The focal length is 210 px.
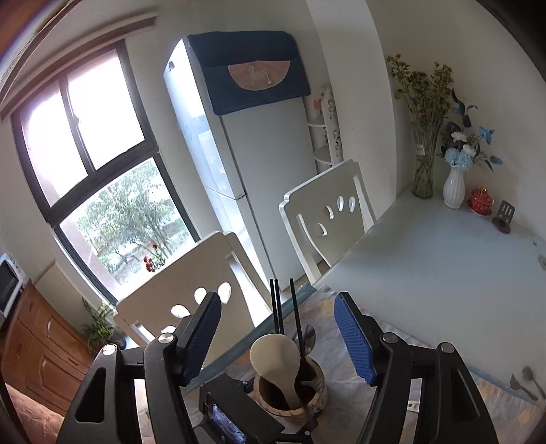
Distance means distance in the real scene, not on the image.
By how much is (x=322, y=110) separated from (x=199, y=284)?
728 mm

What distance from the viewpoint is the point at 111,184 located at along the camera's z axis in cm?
116.0

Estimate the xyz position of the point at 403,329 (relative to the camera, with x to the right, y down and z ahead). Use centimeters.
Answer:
(25.7, 17.4, 33.7)

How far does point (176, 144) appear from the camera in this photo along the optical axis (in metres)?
1.198

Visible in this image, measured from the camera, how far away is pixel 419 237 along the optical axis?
517 mm

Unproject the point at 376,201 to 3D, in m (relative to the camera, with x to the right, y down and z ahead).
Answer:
(0.420, -0.165, 0.788)

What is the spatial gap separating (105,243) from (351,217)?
179.4 centimetres

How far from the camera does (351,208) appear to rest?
68.6 cm

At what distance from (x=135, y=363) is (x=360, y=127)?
84.4 centimetres

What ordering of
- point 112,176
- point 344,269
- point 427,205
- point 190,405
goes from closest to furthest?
1. point 190,405
2. point 344,269
3. point 427,205
4. point 112,176

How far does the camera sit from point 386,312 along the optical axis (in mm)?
379

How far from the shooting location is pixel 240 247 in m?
0.508

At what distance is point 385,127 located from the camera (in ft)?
1.873

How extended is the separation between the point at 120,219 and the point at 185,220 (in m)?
0.566

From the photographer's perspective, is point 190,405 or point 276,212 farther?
point 276,212

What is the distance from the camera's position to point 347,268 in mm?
500

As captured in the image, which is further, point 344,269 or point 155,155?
point 155,155

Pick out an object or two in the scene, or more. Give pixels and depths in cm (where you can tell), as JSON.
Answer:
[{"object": "small stand", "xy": [503, 219]}, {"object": "fridge", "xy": [253, 164], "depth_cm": 90.6}, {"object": "red jar", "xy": [481, 202]}]
